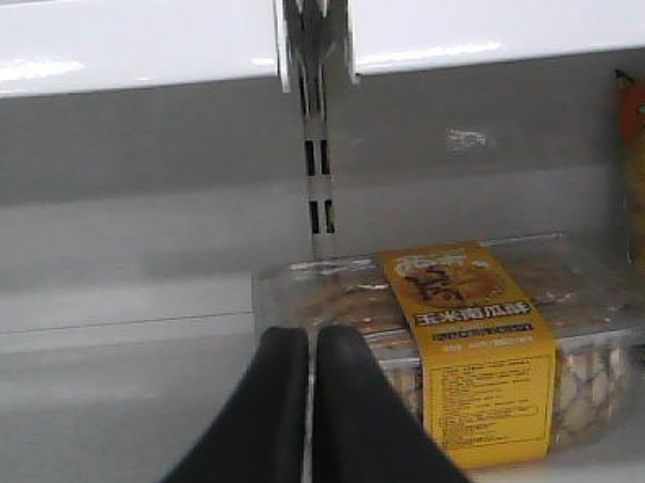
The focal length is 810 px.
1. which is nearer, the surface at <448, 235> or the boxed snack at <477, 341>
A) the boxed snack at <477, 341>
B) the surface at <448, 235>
A)
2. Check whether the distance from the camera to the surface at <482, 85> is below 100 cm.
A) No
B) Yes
B)
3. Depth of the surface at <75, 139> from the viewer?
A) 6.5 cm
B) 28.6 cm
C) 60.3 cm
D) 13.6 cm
C)
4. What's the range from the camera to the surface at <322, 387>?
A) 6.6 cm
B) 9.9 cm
B)
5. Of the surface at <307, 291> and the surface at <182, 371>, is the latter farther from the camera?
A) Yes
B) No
A)
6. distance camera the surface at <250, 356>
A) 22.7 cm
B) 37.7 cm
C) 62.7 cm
C)
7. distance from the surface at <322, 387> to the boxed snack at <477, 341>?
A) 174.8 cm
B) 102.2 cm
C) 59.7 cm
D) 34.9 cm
D)
